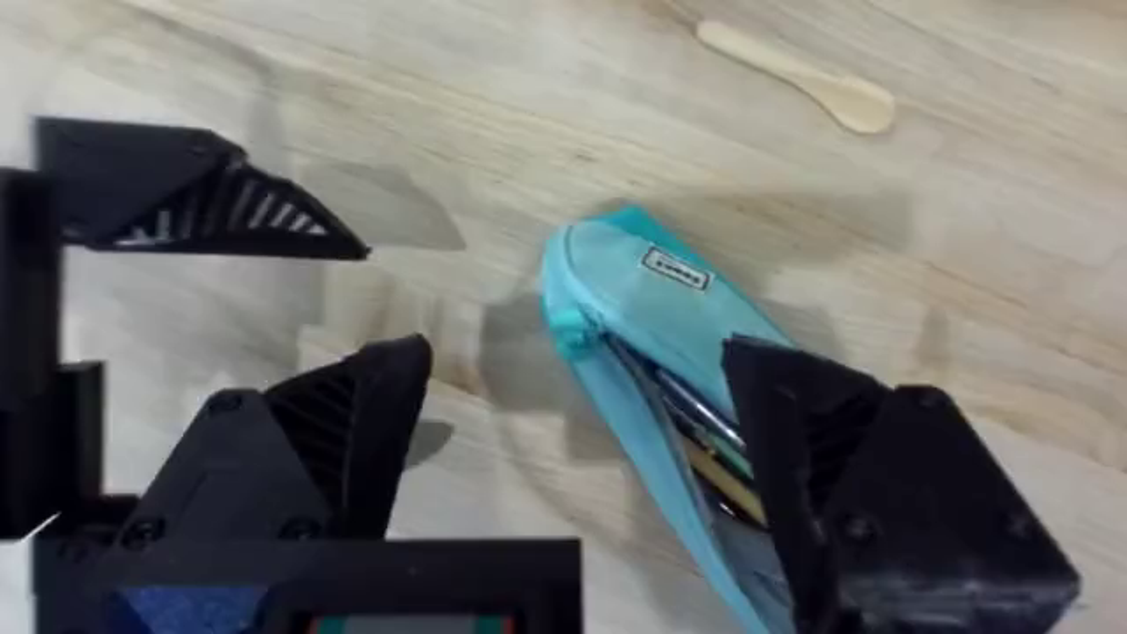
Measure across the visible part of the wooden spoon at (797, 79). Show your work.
Physical size ≈ 10.9 cm
Endpoints: (696, 37), (893, 119)
Size in the image = √((893 − 696)² + (119 − 37)²) = 213 px
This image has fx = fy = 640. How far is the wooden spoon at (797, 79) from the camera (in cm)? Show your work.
Depth = focal length × physical size / size in the image = 640 × 10.9 / 213 = 32.8 cm
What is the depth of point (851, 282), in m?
0.339
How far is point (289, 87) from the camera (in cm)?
37.0
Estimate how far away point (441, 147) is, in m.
0.362
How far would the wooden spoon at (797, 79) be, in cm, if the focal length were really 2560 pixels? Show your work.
Depth = focal length × physical size / size in the image = 2560 × 10.9 / 213 = 131.0 cm
